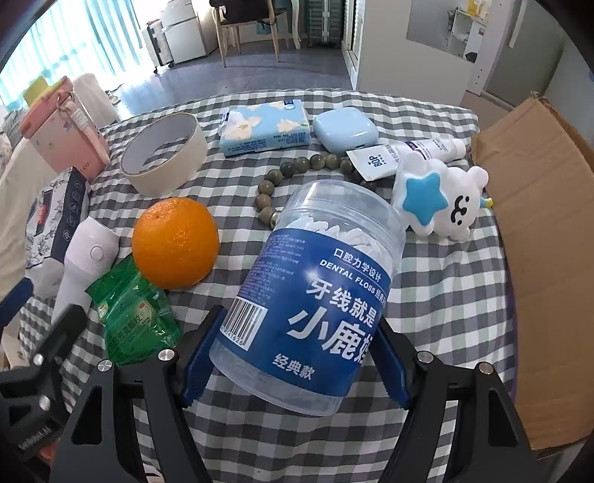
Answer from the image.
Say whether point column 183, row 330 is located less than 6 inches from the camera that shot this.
Yes.
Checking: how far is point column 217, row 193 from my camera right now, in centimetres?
It's 16 centimetres away.
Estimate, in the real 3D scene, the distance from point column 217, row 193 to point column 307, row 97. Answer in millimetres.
The distance is about 138 millimetres.
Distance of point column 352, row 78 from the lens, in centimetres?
The camera is 109 centimetres from point column 352, row 78.
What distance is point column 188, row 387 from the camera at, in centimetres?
That's 6 centimetres.
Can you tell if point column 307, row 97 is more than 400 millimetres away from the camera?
No.
